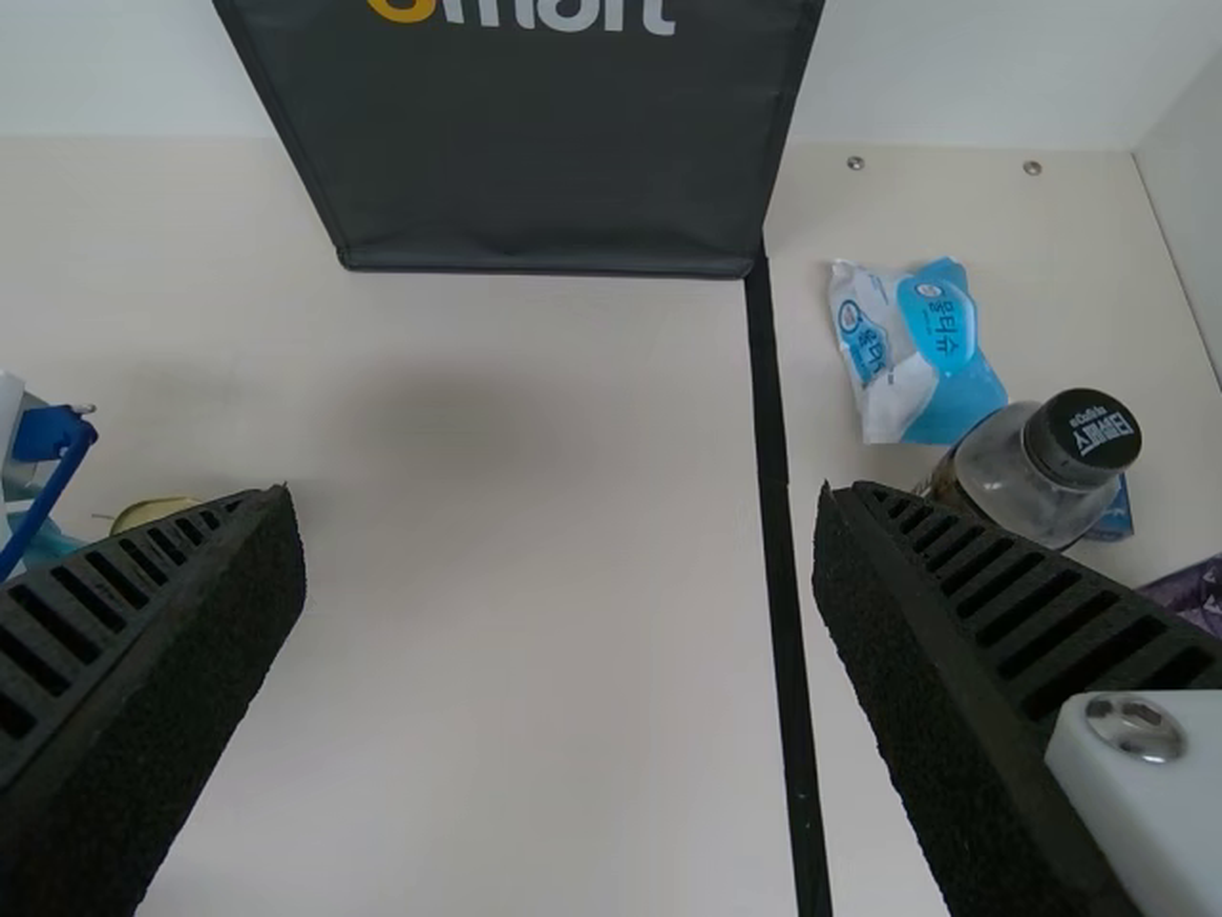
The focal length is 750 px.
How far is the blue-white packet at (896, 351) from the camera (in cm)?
44.3
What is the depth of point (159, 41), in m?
0.52
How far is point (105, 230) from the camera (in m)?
0.55
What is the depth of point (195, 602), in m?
0.08
